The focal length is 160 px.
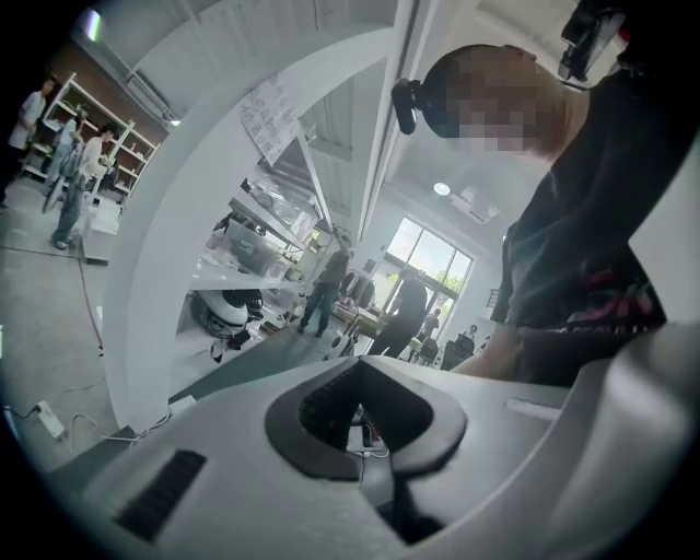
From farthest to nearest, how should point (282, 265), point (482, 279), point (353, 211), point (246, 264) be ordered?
1. point (482, 279)
2. point (353, 211)
3. point (282, 265)
4. point (246, 264)

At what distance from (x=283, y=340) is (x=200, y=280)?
1.573m

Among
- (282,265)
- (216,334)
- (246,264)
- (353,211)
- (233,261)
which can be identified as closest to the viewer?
(216,334)

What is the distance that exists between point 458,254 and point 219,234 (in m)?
7.083

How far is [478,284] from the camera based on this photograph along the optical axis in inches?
219.83

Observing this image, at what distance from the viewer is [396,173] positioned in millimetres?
5058

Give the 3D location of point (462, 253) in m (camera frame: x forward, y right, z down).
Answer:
(5.789, 4.272, -0.969)

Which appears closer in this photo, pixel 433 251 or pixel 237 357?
pixel 237 357

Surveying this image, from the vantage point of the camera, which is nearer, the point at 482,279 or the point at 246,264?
the point at 246,264

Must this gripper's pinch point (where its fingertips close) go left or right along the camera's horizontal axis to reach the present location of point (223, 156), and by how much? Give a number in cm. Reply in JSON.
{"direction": "left", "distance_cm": 37.4}

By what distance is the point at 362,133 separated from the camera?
4.508 ft

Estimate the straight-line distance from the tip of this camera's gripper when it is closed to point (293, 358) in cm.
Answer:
190.0

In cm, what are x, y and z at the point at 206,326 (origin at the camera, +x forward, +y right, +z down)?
(82.3, -93.5, 31.0)

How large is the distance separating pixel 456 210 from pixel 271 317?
630.3 cm

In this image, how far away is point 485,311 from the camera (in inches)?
216.38

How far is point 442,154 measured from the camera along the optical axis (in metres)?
3.580

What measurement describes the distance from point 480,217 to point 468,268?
207.3 centimetres

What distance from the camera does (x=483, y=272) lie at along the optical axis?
5.593 m

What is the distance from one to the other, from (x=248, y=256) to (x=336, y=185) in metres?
2.668

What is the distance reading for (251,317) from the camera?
123.8 cm

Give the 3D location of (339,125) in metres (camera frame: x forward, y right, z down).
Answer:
(1.640, -0.174, -1.926)

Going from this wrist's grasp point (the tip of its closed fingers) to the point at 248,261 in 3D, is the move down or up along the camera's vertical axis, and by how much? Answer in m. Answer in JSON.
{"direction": "up", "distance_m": 0.186}

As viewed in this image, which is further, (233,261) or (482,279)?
(482,279)

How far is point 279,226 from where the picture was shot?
1.015m

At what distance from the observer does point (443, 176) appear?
166.05 inches

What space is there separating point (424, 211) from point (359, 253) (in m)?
2.949

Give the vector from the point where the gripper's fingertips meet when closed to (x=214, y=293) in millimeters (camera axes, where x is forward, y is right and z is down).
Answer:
(783, -912, 51)
